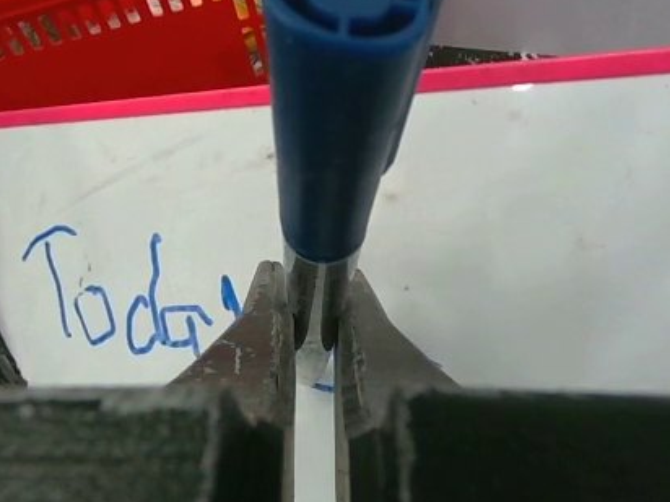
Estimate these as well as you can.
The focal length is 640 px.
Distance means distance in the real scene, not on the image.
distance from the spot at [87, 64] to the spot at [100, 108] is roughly 0.30 m
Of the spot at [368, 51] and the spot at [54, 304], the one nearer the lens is the spot at [368, 51].
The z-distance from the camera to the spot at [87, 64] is 0.48 m.
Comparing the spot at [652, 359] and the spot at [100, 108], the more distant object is the spot at [100, 108].
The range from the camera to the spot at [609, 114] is 0.15 m.
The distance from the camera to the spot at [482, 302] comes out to 0.17 m.
